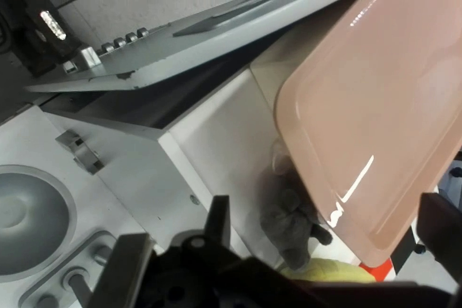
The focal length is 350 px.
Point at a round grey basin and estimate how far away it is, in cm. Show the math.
Pixel: (18, 208)
Opposite edges: (18, 166), (18, 279)
Apparent size = 279 − 166 = 113 px
Real size ≈ 15.9 cm
Distance = focal length × real size ÷ apparent size = 350 × 15.9 ÷ 113 = 49.2 cm
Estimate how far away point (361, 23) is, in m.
0.18
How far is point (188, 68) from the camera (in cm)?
17.0
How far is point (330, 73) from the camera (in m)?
0.18
